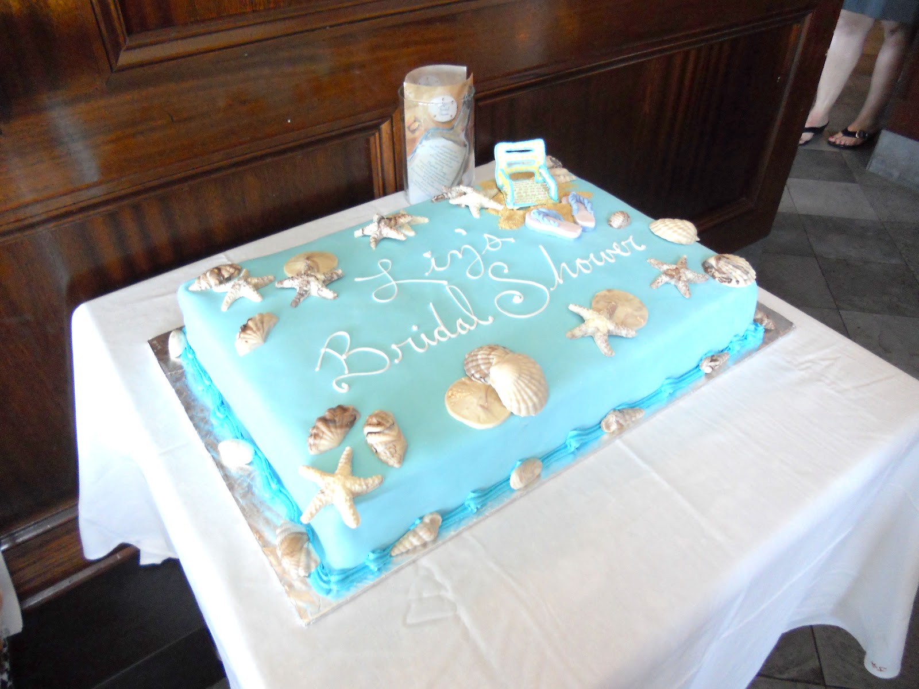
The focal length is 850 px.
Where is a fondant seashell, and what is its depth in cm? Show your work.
Position in the image: (519, 384)
Edges: (502, 357), (539, 411)
Size in pixels = √((539 - 502)² + (411 - 357)²) = 65 px
True size ≈ 4.5 cm
Distance = focal length × true size / size in pixels = 850 × 4.5 / 65 = 58.8 cm
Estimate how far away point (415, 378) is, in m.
0.613
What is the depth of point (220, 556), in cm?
58.4
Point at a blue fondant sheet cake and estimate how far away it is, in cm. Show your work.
Position in the image: (431, 345)
Edges: (234, 419), (753, 286)
Size in pixels = √((753 - 234)² + (419 - 286)²) = 536 px
True size ≈ 41.0 cm
Distance = focal length × true size / size in pixels = 850 × 41.0 / 536 = 65.0 cm
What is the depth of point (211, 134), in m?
0.826
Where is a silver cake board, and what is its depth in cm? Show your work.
Position in the image: (273, 519)
Edges: (236, 500), (792, 326)
Size in pixels = √((792 - 236)² + (500 - 326)²) = 583 px
True size ≈ 41.7 cm
Distance = focal length × true size / size in pixels = 850 × 41.7 / 583 = 60.8 cm
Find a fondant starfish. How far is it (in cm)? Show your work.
Position in the image: (338, 490)
Edges: (306, 506), (382, 477)
Size in pixels = √((382 - 306)² + (506 - 477)²) = 81 px
True size ≈ 5.2 cm
Distance = focal length × true size / size in pixels = 850 × 5.2 / 81 = 54.6 cm
